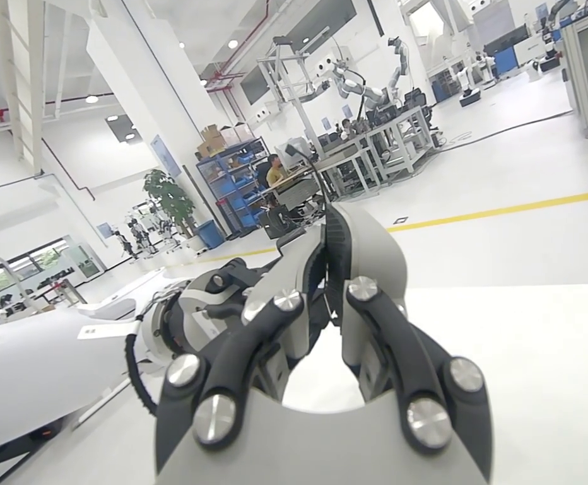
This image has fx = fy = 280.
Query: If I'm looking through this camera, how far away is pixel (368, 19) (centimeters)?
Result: 521.2
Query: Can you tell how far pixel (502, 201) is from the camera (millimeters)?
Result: 1910
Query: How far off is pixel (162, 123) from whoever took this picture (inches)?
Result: 184.2
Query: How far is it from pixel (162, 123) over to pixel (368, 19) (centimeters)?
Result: 449.2
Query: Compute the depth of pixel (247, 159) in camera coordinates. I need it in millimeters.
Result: 4844
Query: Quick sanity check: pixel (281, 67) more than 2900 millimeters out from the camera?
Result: Yes.
